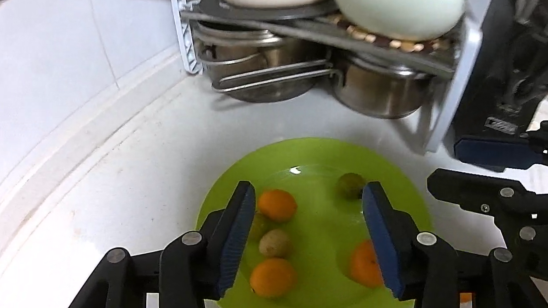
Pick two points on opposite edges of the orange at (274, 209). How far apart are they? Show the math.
Real size ≈ 3.0 cm
Edges: (269, 219), (285, 191)
Size in pixels = √((285 - 269)² + (219 - 191)²) = 32 px
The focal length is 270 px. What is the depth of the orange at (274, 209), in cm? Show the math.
Depth = focal length × real size / size in pixels = 270 × 3.0 / 32 = 25.3 cm
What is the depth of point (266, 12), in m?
0.305
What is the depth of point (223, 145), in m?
0.323
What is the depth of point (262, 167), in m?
0.282
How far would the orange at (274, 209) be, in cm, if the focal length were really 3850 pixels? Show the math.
Depth = focal length × real size / size in pixels = 3850 × 3.0 / 32 = 360.9 cm
